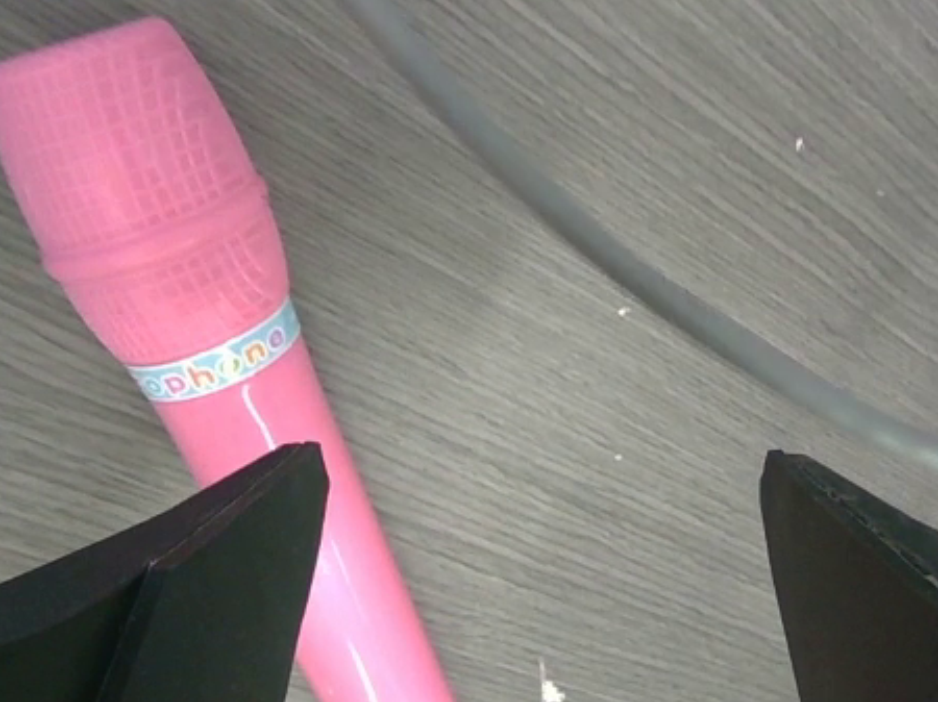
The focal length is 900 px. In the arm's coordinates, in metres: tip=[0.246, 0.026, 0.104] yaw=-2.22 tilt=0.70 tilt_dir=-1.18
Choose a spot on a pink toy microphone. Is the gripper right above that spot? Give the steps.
Pink toy microphone: at (196, 326)
Going straight down, the gripper lands at: (396, 325)
Offset right in the picture ≈ -0.049 m
Offset up in the picture ≈ 0.015 m
Picture right, in the arm's axes = (cos(yaw), sin(yaw)) = (cos(-2.22), sin(-2.22)) = (-0.605, -0.797)
Picture up, in the arm's axes = (-sin(yaw), cos(yaw)) = (0.797, -0.605)
Move = offset right · picture right + offset up · picture up = -0.049 · (-0.605, -0.797) + 0.015 · (0.797, -0.605) = (0.042, 0.030) m
Target = tip + move = (0.246, 0.026) + (0.042, 0.030) = (0.288, 0.056) m
Distance to move = √(0.042² + 0.030²) = 0.052 m
Lined up (within 0.02 m)? 0.052 ≥ 0.02, so no
